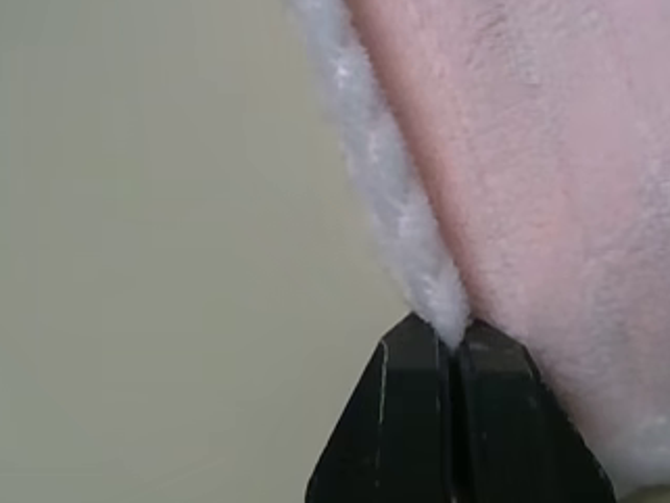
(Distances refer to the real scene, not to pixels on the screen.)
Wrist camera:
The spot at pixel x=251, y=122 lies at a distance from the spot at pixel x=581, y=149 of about 5cm.
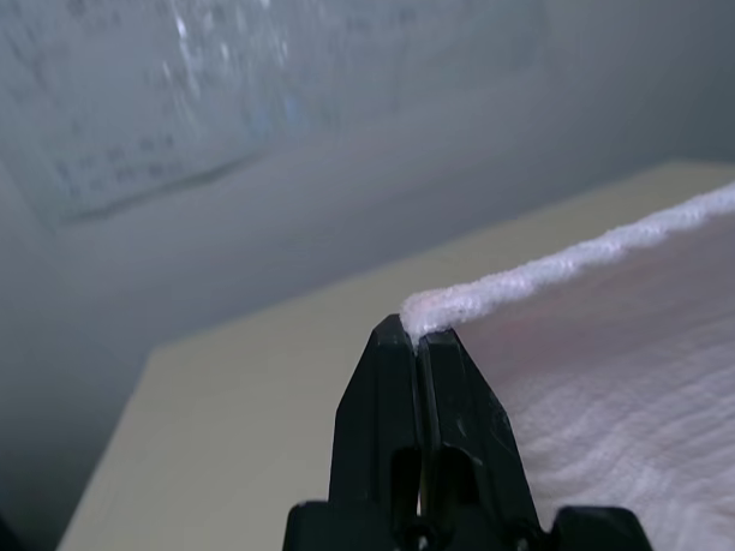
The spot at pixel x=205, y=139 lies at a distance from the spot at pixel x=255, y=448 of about 80cm.
